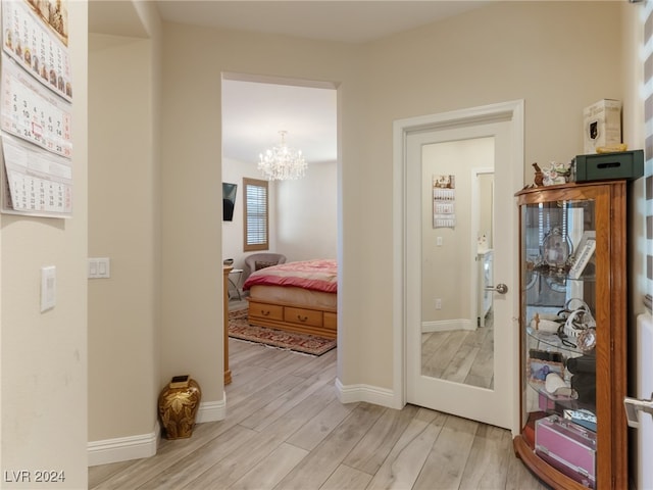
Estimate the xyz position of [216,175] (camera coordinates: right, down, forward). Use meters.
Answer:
(-0.77, -0.49, 2.36)

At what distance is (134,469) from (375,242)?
207cm

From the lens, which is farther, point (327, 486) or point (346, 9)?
point (346, 9)

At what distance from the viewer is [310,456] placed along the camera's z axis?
201cm

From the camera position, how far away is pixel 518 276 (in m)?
2.05

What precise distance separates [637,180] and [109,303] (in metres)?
2.80

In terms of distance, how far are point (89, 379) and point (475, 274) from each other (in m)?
2.55

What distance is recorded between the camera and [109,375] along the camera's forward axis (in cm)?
199

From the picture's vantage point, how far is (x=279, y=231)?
8039mm

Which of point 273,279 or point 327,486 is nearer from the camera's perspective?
point 327,486

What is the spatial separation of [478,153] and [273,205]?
6.14 m

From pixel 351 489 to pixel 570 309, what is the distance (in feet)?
4.92

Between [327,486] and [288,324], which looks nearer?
[327,486]

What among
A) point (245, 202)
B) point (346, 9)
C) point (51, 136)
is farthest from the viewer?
point (245, 202)

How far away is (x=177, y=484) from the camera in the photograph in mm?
1779

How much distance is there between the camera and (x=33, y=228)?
2.91ft

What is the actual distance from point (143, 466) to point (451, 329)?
214 cm

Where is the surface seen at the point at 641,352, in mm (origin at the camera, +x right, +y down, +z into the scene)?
(1332, 455, 1425)

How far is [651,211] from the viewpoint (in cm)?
134

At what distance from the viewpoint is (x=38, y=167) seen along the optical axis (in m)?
0.89

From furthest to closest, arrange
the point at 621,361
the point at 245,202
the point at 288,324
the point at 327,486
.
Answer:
the point at 245,202 → the point at 288,324 → the point at 327,486 → the point at 621,361

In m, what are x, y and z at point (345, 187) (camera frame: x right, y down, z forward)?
(0.15, -0.45, 2.60)

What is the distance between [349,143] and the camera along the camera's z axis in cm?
259
